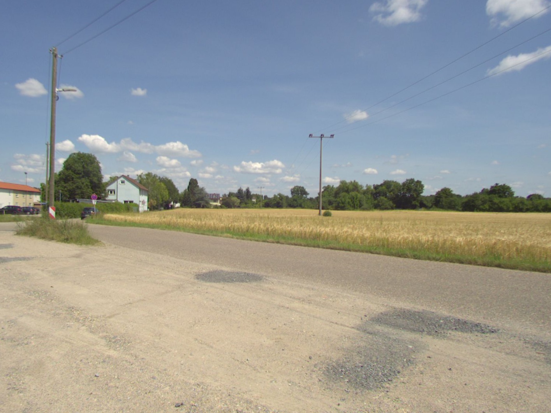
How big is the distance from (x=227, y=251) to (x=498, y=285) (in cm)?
687

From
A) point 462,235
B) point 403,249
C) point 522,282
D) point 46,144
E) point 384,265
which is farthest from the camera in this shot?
point 46,144

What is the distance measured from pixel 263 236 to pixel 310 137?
153ft

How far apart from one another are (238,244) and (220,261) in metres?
3.85

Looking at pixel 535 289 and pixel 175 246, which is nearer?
pixel 535 289

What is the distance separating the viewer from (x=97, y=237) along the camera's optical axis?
16.0 meters

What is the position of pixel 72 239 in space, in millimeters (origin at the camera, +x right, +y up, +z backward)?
(-7723, -1242, -14032)

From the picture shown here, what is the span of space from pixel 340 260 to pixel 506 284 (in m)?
3.60

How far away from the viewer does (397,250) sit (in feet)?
38.5

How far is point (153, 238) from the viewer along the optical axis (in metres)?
15.6

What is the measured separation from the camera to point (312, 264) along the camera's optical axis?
30.4 ft

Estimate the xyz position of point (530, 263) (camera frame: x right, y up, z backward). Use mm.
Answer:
(5604, -1222, -9338)

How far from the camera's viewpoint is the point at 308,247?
13.1 m

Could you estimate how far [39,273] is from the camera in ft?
25.8

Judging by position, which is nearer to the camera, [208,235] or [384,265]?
[384,265]

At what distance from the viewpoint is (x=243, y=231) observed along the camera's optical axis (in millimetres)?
18286

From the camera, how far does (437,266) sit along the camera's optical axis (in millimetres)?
9282

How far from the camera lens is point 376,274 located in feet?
26.8

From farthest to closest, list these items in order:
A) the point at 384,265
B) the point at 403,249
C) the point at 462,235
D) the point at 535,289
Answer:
the point at 462,235 → the point at 403,249 → the point at 384,265 → the point at 535,289

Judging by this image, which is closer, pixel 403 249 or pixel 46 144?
pixel 403 249

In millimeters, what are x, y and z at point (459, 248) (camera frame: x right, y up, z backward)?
(5185, -1163, -11757)

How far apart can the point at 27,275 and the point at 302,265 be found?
6.01m

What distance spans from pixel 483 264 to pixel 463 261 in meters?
0.42
